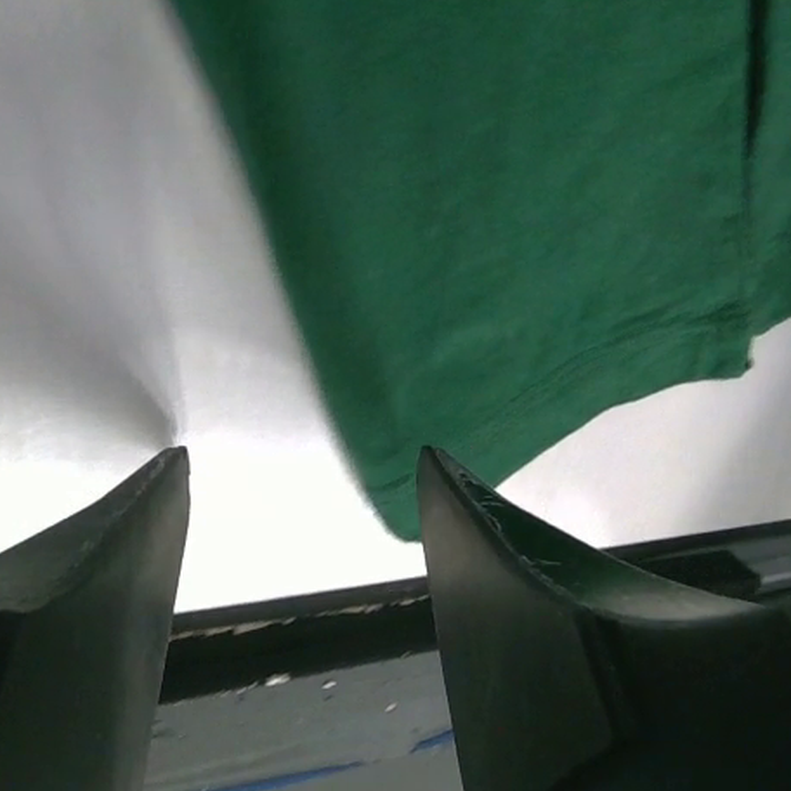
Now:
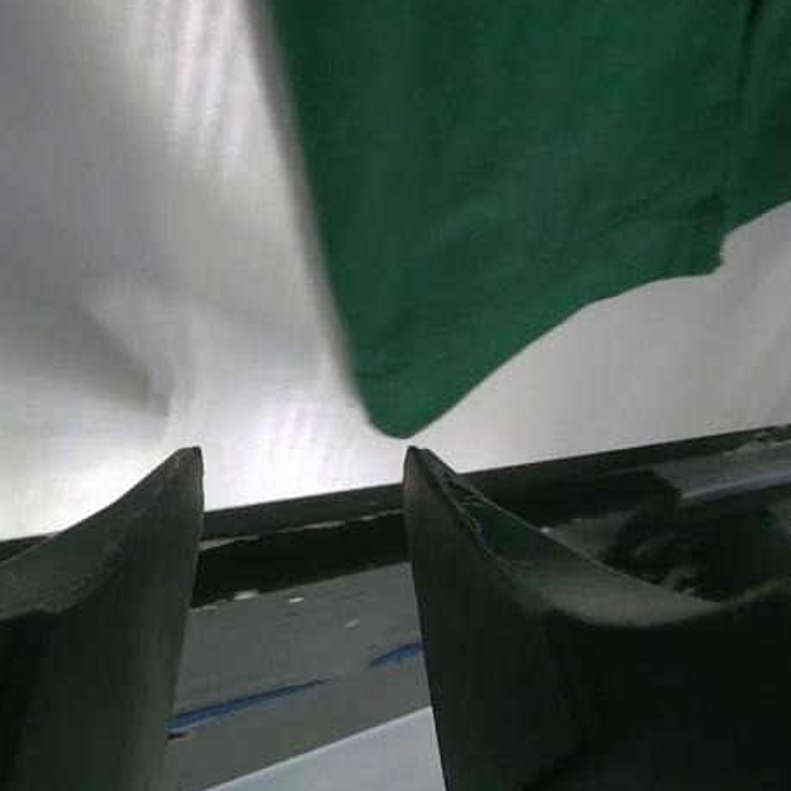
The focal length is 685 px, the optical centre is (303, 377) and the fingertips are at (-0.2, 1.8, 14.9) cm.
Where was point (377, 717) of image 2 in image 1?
out of view
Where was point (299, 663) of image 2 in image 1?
[338, 744]
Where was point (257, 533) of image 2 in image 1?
[293, 616]
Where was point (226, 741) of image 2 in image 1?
out of view
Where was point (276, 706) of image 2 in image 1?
[320, 784]
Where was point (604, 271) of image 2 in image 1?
[620, 377]
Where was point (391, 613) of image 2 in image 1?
[433, 698]
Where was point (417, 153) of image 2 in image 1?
[399, 291]
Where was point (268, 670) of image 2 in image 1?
[306, 750]
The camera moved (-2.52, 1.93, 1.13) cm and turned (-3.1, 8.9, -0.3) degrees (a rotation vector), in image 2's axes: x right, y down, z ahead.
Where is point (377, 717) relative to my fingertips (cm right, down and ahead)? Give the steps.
Match in image 1: out of view, so can't triangulate
Estimated depth: about 30.4 cm
Right of the camera: about 3.3 cm
Down from the camera: about 15.3 cm
From the fingertips = (right, down, depth) - fingertips = (3.3, 15.3, 30.4) - (-0.2, 1.8, 14.9) = (3.5, 13.5, 15.5) cm
Between the fingers? no
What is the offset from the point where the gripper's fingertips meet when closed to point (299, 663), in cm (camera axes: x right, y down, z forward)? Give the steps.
Match in image 1: (338, 744)
Lens distortion: small
With the camera's turn undone = (338, 744) rotated by (3.1, -8.9, 0.3) degrees = (230, 699)
Disparity in x = 230 - 299 = -69 px
Pixels from centre = 230 - 303 = -73 px
Depth = (focal length * move right - pixels from centre * move ahead) / disparity = (685 * (-2.52) - (-73) * 1.13) / (-69) = (-1726.2 - (-82.49)) / (-69) = -1643.71 / (-69) = 23.8 cm
Right of the camera = (x - centre x) * depth / focal length = (299 - 303) * 23.8 / 685 = -0.1 cm
Down from the camera = (y - centre y) * depth / focal length = (663 - 377) * 23.8 / 685 = 9.9 cm
From the fingertips = (right, down, depth) - fingertips = (-0.1, 9.9, 23.8) - (-0.2, 1.8, 14.9) = (0.1, 8.1, 8.9) cm
Between the fingers? no
